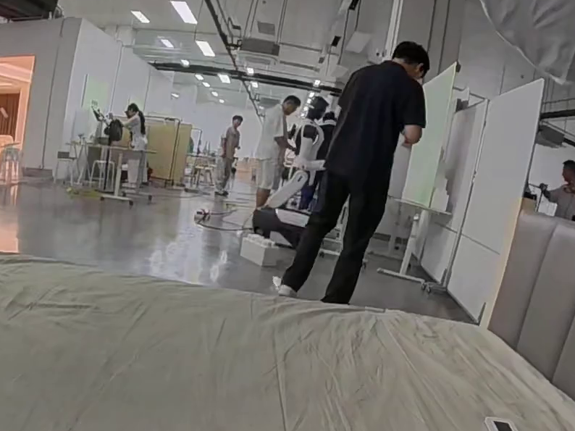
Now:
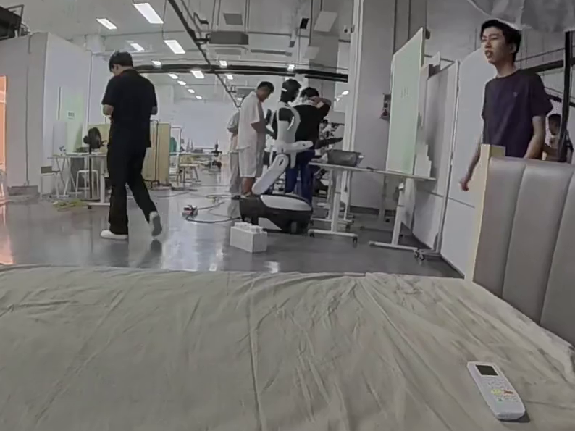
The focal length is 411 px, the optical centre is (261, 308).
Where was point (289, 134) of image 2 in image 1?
[311, 151]
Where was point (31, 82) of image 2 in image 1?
[59, 65]
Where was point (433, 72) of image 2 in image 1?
[461, 106]
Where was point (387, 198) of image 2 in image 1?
[399, 226]
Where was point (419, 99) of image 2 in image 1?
[444, 132]
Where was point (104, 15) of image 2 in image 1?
[139, 8]
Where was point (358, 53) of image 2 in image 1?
hidden
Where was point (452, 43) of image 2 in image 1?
[481, 78]
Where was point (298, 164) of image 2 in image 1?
[316, 182]
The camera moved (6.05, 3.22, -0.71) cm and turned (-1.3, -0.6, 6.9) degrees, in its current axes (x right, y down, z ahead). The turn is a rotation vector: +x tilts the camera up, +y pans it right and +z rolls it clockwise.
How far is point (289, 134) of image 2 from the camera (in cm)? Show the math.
Match in image 1: (311, 151)
Lens distortion: too large to triangulate
Estimated depth ≈ 372.3 cm
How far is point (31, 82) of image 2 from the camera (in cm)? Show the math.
Match in image 1: (59, 65)
Lens distortion: too large to triangulate
Estimated depth ≈ 561.4 cm
